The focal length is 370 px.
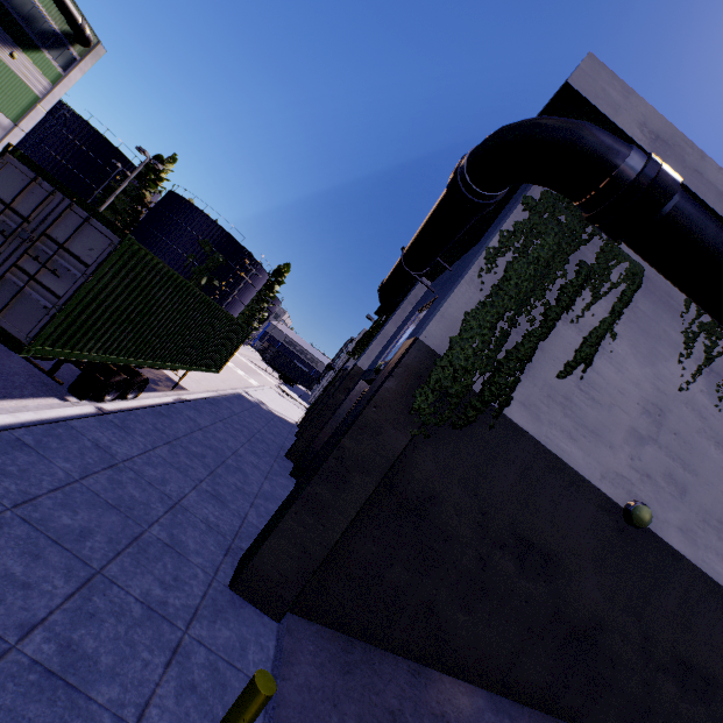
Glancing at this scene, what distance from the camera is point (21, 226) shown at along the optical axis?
5.74 m

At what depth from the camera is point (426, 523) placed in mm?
6650

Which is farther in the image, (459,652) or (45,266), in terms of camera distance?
(459,652)

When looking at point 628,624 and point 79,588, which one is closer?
point 79,588

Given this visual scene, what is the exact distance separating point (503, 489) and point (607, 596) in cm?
285

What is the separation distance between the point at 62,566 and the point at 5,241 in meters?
4.81

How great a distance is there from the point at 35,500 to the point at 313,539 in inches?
147

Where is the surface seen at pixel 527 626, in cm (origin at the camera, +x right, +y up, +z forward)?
(301, -481, 677)

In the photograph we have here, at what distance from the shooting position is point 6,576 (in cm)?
364

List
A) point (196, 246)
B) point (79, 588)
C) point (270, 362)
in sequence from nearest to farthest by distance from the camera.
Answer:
point (79, 588)
point (196, 246)
point (270, 362)

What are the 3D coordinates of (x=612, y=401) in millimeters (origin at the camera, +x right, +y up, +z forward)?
(4858, -763, 7202)

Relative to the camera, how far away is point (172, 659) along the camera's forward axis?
406 centimetres

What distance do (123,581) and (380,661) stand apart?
420 cm

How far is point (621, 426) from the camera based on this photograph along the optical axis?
7.19m

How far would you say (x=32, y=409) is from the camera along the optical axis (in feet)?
22.2

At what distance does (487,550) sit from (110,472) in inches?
265

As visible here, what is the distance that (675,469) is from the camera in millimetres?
7286

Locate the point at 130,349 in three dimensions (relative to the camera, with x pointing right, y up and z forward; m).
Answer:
(-5.21, 0.27, 8.42)

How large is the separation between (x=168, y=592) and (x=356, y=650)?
3255 mm

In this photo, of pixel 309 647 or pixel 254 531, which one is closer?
pixel 309 647

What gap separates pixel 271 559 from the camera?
5834 mm

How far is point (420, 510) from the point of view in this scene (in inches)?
262

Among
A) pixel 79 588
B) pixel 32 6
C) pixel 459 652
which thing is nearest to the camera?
pixel 79 588
